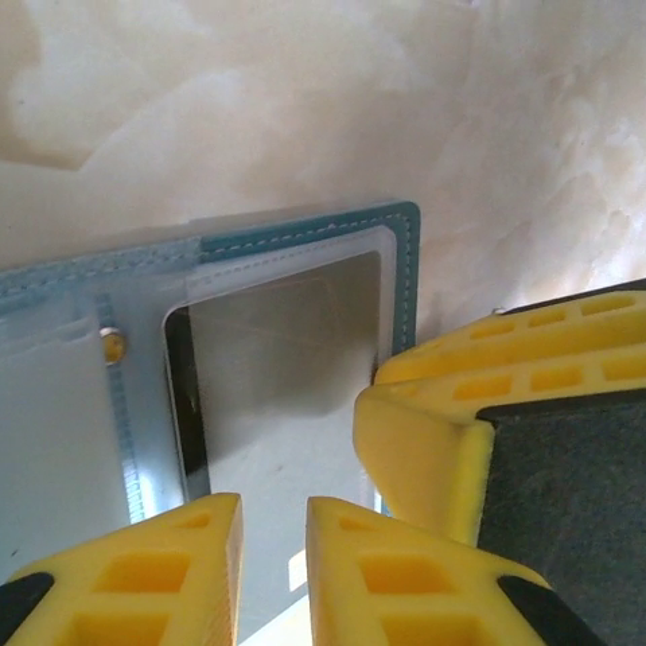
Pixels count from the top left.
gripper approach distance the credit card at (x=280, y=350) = 0.033 m
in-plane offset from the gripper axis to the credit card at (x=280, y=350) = 0.001 m to the right, 0.016 m up
